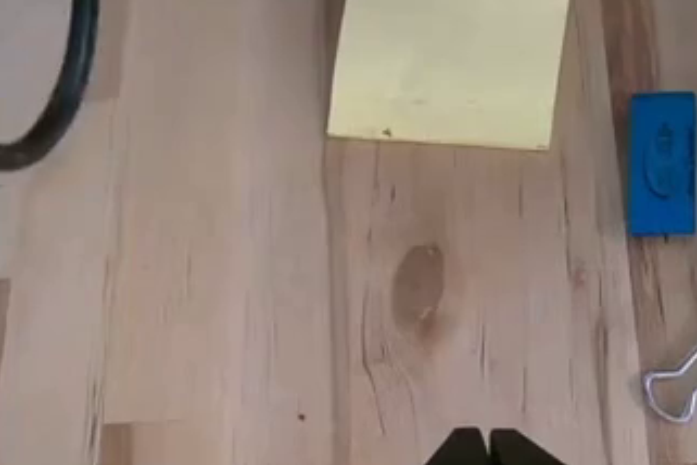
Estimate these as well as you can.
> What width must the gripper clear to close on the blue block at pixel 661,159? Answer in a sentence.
The physical width of the blue block at pixel 661,159 comes out to 0.8 in.
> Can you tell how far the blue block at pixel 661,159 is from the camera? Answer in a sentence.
Seen from the camera, the blue block at pixel 661,159 lies at a depth of 8.3 in.
